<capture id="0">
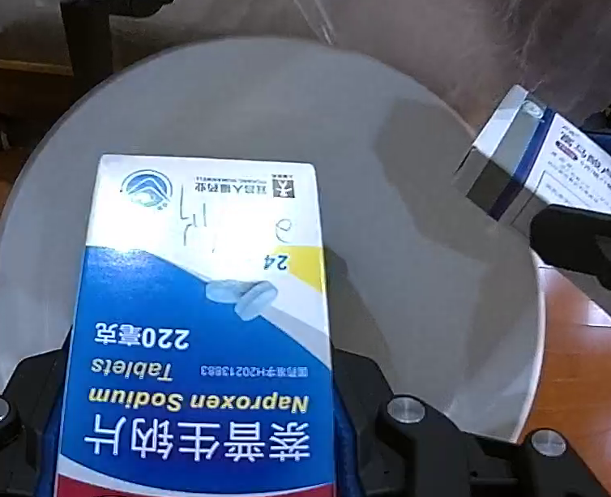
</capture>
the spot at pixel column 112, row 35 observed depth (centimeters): 59
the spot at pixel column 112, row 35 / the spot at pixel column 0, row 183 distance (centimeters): 47
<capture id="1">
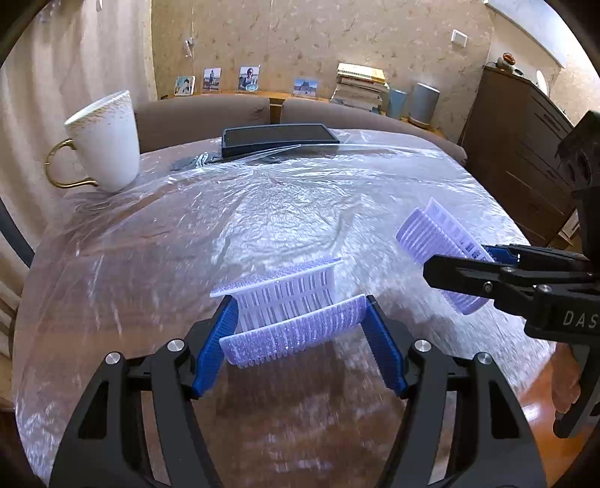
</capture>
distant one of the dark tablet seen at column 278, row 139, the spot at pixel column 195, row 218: dark tablet seen at column 278, row 139
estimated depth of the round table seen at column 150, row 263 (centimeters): 16
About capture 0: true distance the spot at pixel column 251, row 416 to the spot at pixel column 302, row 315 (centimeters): 2
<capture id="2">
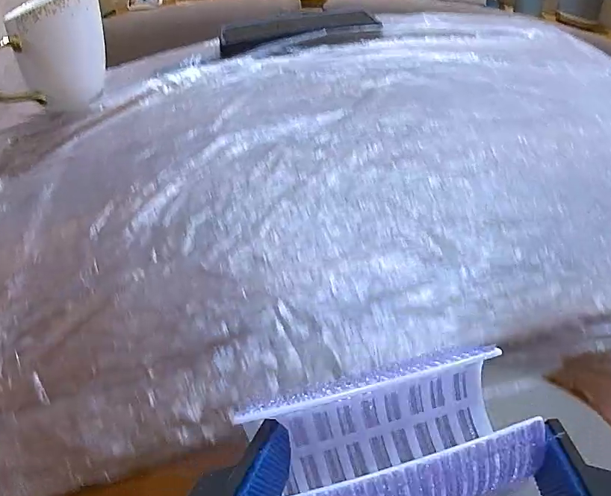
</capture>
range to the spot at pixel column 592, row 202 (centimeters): 22
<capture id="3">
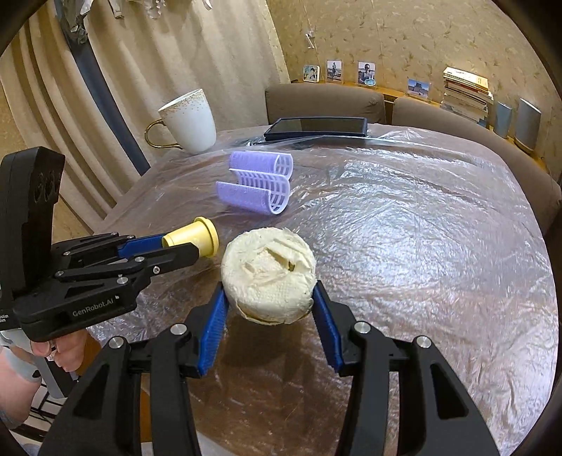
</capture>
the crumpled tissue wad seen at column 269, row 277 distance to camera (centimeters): 10
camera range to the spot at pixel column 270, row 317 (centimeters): 10
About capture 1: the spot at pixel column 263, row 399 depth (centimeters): 11
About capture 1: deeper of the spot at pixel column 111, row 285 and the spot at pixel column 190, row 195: spot at pixel column 190, row 195
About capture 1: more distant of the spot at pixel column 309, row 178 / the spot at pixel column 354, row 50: spot at pixel column 354, row 50
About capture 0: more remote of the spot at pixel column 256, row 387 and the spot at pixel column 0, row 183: spot at pixel column 0, row 183
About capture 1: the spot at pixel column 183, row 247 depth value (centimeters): 17
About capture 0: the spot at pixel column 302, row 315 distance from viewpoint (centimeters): 8
